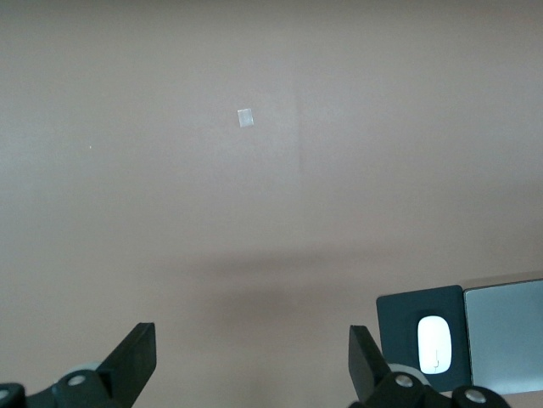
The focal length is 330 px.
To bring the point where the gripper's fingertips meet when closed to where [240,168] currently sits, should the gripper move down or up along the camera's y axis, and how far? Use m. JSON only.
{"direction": "up", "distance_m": 0.133}

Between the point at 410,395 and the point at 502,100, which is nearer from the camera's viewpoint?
the point at 410,395

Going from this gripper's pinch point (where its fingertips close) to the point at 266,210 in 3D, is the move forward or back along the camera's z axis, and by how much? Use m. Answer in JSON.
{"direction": "forward", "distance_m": 0.438}

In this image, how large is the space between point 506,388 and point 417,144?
0.49m

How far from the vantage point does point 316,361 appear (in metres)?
0.63

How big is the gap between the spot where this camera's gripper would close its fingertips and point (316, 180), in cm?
45.5

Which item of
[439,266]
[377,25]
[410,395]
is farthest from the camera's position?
[439,266]

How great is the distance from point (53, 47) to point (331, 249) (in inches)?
24.21

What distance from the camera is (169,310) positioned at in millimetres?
620

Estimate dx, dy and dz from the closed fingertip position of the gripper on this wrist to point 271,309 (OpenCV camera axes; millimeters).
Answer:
(6, 129, 454)

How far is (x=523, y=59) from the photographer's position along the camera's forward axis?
572 mm

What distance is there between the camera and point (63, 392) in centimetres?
10.0

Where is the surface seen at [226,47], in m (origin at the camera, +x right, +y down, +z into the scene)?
(-0.085, -0.282, 0.576)

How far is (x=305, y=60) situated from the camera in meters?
0.58

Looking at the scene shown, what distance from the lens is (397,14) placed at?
0.57 m

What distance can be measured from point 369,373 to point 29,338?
74.6cm

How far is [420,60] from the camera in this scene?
57.4 cm

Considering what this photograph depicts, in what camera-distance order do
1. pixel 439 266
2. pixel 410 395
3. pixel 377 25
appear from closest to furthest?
1. pixel 410 395
2. pixel 377 25
3. pixel 439 266

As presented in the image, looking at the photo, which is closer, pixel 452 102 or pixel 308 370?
pixel 452 102

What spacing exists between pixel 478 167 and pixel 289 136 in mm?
346

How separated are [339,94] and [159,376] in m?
0.63

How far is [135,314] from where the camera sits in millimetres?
622

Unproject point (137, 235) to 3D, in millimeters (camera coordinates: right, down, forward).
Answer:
(-255, 51, 609)

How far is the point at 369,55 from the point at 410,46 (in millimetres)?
73

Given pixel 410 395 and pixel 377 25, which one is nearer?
pixel 410 395

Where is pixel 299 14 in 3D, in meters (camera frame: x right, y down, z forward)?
(0.043, -0.336, 0.569)

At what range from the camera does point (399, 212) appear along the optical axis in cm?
60.0
